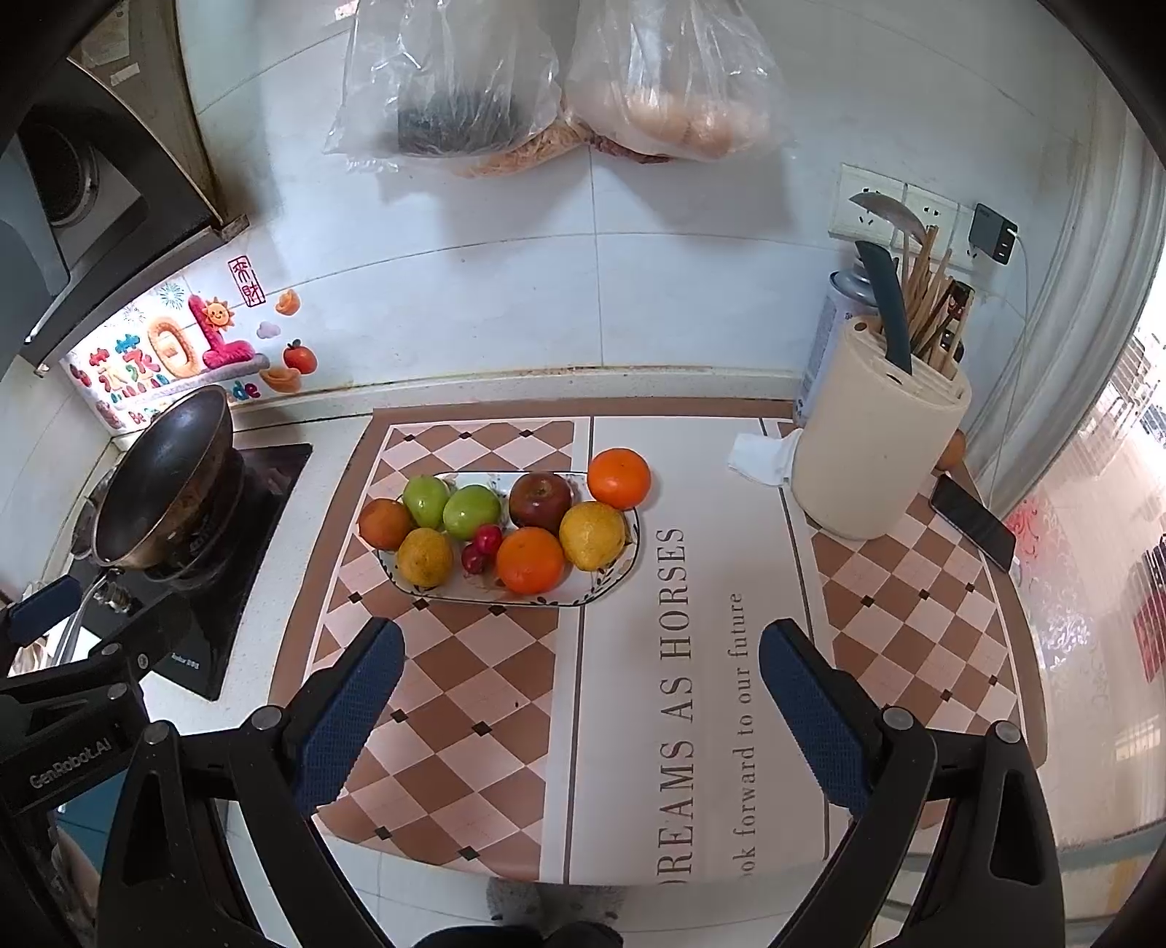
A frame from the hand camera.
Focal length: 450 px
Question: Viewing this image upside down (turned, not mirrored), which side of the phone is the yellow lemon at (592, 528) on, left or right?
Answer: right

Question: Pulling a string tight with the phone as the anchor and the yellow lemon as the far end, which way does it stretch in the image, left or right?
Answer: left

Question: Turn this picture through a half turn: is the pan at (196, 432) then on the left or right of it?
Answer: right

